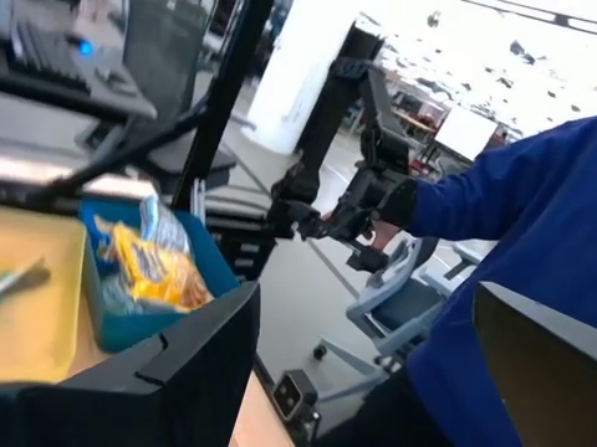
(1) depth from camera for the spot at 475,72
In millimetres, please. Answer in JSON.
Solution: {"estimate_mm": 4256}
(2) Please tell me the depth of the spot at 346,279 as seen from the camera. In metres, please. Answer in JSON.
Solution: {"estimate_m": 2.800}
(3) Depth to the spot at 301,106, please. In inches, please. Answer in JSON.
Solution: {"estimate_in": 175.1}
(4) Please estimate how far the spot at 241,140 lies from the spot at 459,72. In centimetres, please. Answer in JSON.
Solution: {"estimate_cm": 253.8}
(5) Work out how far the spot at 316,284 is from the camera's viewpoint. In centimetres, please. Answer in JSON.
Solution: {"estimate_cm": 258.5}
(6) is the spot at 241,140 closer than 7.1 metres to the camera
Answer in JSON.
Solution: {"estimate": true}
